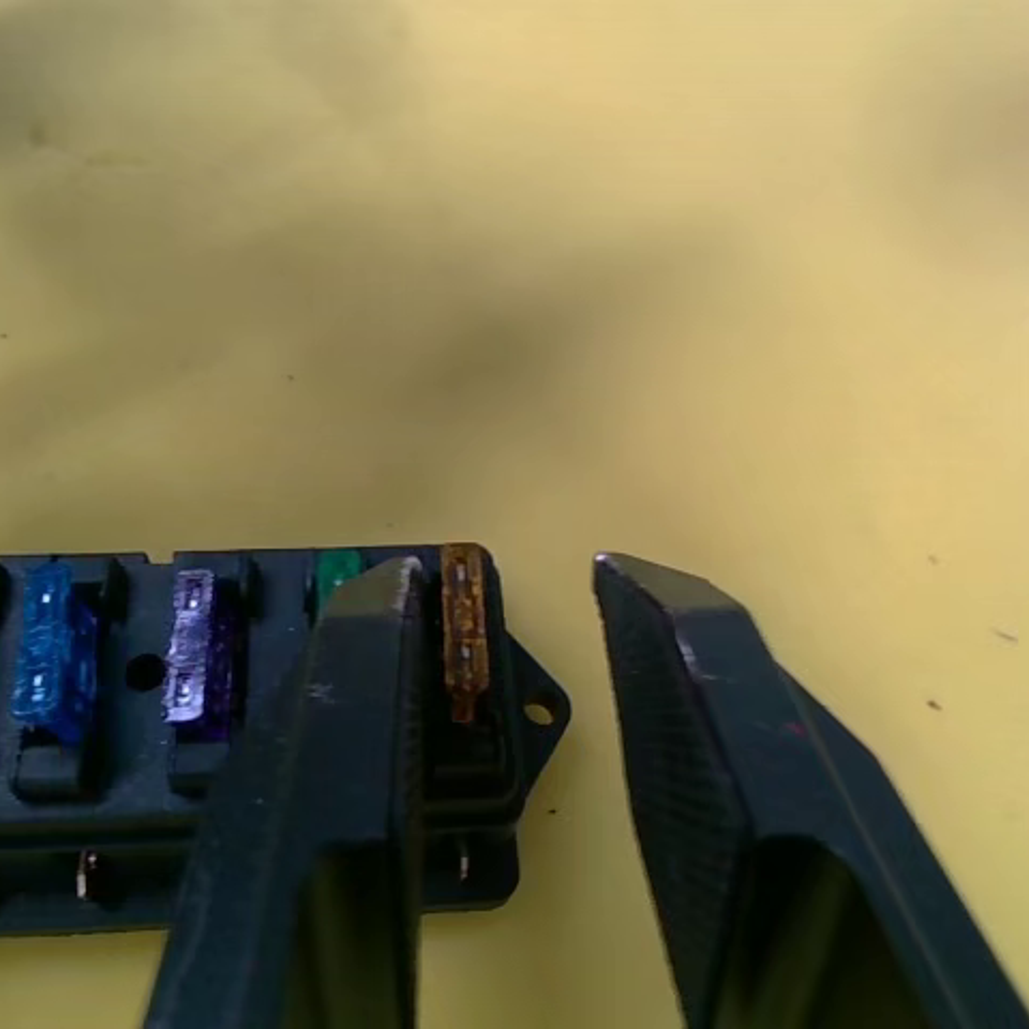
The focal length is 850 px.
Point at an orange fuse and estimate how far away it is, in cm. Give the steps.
Location: (464, 633)
Opposite edges: (462, 544), (469, 722)
Span in the image = sqrt((469 - 462)^2 + (722 - 544)^2) = 178 px
Actual span ≈ 2.2 cm
Depth = focal length * actual span / span in the image = 850 * 2.2 / 178 = 10.5 cm
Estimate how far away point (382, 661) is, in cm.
7.2
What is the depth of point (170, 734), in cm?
9.6
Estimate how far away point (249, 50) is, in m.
0.22
